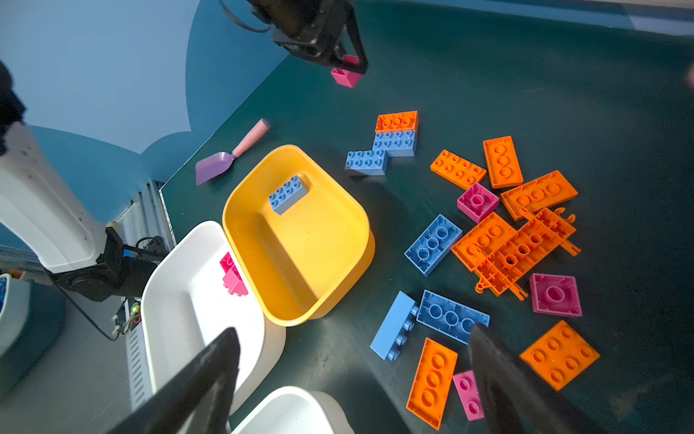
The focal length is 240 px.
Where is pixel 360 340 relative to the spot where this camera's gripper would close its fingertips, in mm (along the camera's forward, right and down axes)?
(196, 16, 106)

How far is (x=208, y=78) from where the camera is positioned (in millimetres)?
613

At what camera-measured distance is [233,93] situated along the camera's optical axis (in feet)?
2.17

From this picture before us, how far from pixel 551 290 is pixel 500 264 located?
4.4 centimetres

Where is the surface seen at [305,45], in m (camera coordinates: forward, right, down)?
(0.268, -0.047, -0.159)

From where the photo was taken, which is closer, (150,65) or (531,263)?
(531,263)

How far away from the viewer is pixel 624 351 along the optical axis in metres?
0.21

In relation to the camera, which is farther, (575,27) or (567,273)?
(575,27)

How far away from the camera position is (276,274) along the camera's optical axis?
1.193ft

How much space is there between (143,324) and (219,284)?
0.336 feet

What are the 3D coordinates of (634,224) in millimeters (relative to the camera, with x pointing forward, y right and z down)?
(238, 280, 23)

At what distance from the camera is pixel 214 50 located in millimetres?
591

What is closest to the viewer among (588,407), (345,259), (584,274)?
(588,407)

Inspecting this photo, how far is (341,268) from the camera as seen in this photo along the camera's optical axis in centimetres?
33.7

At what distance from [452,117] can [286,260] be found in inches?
12.90

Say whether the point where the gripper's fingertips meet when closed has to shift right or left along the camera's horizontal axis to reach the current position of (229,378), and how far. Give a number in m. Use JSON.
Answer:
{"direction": "left", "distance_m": 0.042}

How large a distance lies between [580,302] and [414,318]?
0.15 m

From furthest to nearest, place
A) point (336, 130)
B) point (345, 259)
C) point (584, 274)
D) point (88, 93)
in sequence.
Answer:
point (88, 93) → point (336, 130) → point (345, 259) → point (584, 274)

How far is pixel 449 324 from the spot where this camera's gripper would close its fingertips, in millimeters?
194

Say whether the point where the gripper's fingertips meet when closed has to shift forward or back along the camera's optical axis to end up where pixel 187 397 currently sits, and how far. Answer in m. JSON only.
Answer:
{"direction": "back", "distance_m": 0.028}

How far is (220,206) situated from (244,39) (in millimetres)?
404

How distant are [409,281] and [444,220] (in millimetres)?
81

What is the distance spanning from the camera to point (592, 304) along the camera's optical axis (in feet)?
0.74

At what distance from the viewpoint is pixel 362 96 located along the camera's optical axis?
0.47 metres

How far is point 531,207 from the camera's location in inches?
10.72

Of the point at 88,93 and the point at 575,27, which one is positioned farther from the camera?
the point at 88,93

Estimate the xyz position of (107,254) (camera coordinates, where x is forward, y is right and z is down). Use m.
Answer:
(0.377, -0.373, 0.080)
